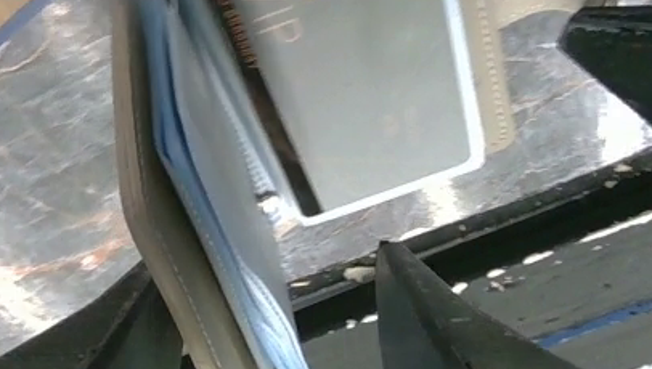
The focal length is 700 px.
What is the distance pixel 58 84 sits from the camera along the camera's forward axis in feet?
0.568

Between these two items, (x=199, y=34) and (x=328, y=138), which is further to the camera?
(x=328, y=138)

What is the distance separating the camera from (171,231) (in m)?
0.111

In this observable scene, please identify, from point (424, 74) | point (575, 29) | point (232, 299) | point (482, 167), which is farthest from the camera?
point (482, 167)

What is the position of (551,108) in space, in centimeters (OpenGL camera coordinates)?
(7.0, 2.4, -22.2)

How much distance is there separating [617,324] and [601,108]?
0.414ft

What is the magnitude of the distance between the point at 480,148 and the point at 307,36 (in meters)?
0.075

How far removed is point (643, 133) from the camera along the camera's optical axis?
0.786ft

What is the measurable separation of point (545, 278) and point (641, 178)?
5.3cm

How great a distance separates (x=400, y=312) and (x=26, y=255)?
0.137 metres

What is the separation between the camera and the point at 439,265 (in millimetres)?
264

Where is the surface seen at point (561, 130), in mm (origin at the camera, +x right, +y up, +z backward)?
(76, 18, -229)

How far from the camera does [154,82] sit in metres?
0.122

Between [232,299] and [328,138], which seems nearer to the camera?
[232,299]

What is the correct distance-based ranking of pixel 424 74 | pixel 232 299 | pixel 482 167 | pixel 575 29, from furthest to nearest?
pixel 482 167, pixel 424 74, pixel 575 29, pixel 232 299

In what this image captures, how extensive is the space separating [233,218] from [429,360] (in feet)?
0.178

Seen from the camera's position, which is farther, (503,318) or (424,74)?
(503,318)

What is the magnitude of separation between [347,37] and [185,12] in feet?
0.142

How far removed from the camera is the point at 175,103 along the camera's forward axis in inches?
4.80

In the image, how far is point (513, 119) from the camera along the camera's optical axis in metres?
0.220

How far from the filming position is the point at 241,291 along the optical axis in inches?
5.17

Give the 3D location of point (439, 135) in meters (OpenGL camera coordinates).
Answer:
(0.034, 0.015, -0.214)

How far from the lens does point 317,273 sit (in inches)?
9.74
